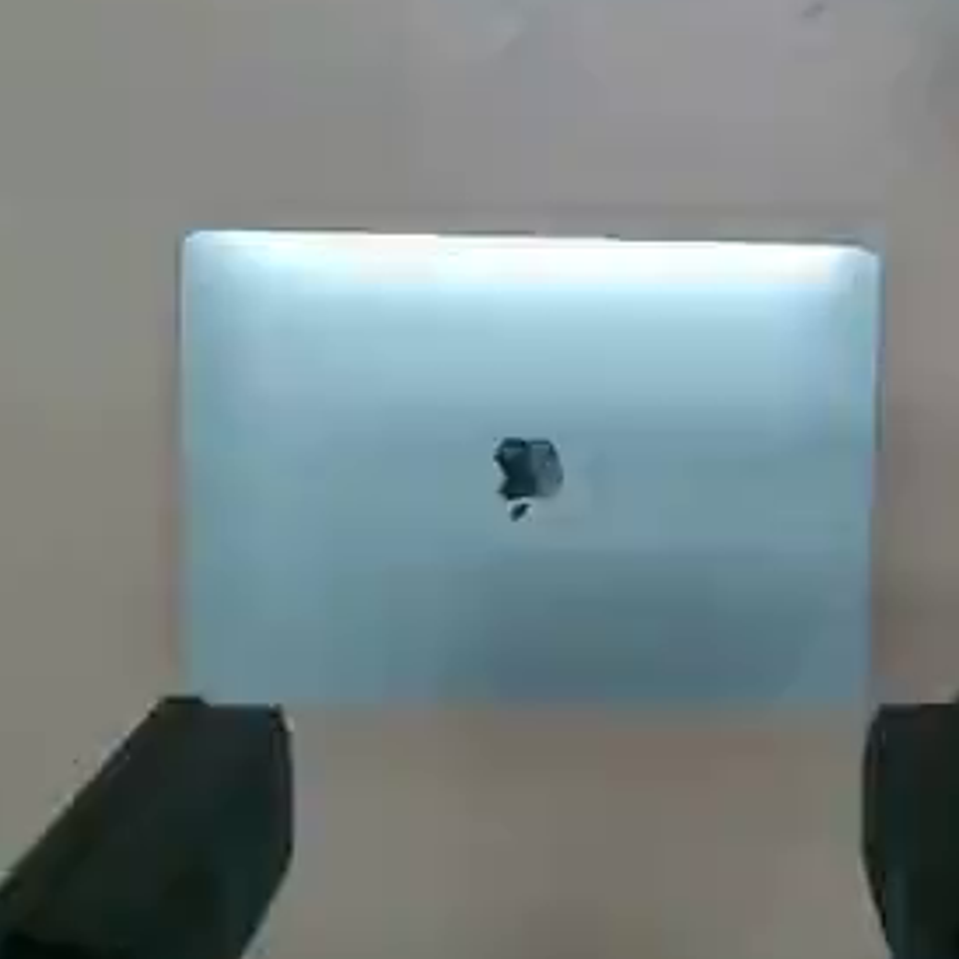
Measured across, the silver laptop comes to 21.0 centimetres.
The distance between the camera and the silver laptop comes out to 60.1 centimetres.
